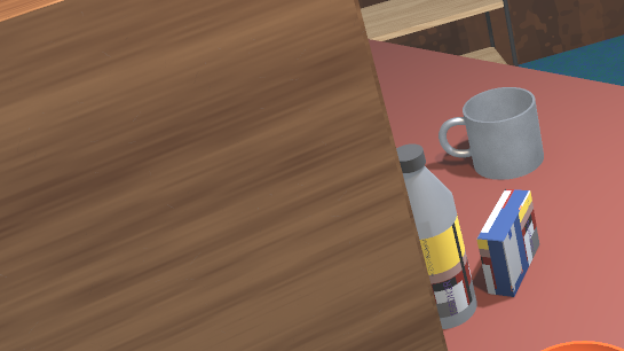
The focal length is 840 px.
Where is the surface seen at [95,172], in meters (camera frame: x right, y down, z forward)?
(-0.107, -0.002, 0.423)

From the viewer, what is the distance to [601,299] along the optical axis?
0.797 metres

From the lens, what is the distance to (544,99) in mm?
1160

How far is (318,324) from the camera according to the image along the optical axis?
506mm

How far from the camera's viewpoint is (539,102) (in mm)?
1155

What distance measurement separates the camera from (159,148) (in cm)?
42.8

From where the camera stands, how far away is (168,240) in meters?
0.451

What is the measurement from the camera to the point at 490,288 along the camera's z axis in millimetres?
844

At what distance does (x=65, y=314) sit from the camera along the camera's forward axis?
45.1cm

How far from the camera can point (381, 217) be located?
0.488 m

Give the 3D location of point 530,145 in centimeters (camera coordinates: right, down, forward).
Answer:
(26.5, -3.7, 99.9)
